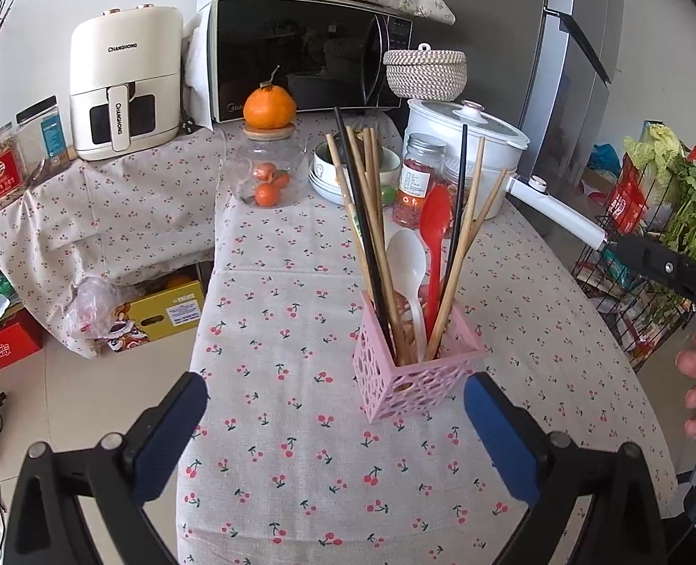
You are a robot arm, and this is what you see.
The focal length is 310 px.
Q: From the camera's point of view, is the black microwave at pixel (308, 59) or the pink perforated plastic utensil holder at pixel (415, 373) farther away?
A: The black microwave.
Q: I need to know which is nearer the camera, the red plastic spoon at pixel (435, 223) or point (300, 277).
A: The red plastic spoon at pixel (435, 223).
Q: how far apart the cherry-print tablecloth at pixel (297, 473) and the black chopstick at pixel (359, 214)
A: 202 mm.
